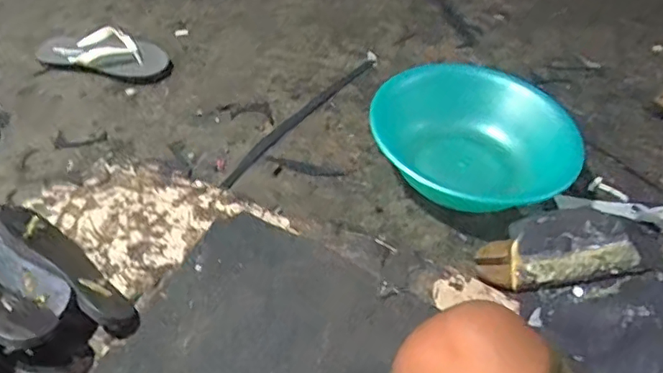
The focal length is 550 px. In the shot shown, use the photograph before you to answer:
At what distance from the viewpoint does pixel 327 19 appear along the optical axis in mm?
1170

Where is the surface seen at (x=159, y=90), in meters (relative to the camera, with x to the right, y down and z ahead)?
(-0.301, -0.168, 0.967)

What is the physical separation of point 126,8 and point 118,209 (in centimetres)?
56.4

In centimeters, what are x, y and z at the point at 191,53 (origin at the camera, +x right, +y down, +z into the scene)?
(-25.7, -24.4, 101.7)

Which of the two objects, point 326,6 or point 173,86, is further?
point 326,6

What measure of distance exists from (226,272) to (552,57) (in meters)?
0.895

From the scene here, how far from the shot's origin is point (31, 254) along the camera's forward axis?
65.5cm

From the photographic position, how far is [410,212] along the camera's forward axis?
827mm

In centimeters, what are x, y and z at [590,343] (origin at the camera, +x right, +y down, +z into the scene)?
(31.3, 19.0, 67.1)

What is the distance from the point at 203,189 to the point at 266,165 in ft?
0.372

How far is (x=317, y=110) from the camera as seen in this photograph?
91.5cm

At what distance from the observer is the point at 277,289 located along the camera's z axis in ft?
2.317

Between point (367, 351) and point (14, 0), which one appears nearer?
point (367, 351)

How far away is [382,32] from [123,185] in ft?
1.814

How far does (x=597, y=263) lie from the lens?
27.45 inches

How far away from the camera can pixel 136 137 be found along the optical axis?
0.882m

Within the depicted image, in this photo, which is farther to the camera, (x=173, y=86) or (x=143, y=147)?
(x=173, y=86)

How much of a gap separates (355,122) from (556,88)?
2.314ft

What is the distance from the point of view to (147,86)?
3.192ft

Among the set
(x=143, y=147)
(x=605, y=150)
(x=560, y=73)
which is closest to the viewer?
(x=143, y=147)

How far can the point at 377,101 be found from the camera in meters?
0.814

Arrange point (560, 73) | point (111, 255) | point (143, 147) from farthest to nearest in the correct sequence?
1. point (560, 73)
2. point (143, 147)
3. point (111, 255)

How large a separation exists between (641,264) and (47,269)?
28.48 inches
